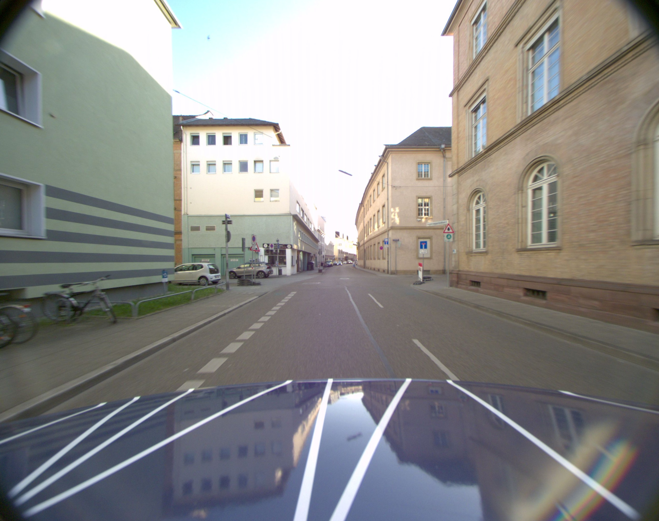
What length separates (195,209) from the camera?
24.0m

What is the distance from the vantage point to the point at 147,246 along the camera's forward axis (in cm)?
903

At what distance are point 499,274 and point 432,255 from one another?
15.9m

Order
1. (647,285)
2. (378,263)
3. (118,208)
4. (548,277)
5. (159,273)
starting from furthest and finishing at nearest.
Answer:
(378,263) > (159,273) > (118,208) > (548,277) > (647,285)

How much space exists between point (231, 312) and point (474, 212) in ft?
36.4

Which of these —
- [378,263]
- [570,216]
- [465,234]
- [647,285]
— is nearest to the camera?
[647,285]

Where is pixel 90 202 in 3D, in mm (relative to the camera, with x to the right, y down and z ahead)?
(-7169, -1794, 6916)

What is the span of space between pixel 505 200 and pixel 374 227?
25.7 m

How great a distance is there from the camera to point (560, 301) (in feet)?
20.8

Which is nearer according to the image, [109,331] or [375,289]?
[109,331]

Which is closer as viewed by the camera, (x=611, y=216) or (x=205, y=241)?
(x=611, y=216)

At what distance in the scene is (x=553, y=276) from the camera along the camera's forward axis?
6604 millimetres

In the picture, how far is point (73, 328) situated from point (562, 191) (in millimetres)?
12825

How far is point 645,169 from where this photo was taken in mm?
4661

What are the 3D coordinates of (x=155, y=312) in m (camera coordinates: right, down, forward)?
(-5.23, 1.47, 6.91)

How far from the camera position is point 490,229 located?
364 inches

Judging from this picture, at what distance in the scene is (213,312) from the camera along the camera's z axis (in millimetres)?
7556

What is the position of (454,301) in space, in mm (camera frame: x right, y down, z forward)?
(4779, 1487, 8954)

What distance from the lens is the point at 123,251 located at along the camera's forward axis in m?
8.00

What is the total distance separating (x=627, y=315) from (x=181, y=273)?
18509 millimetres

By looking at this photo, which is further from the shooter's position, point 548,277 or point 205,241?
point 205,241

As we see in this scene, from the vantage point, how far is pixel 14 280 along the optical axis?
5258mm

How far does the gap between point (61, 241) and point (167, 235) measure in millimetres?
4039
